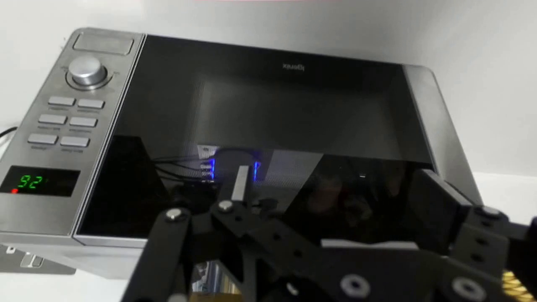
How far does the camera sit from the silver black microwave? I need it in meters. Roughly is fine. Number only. 0.27
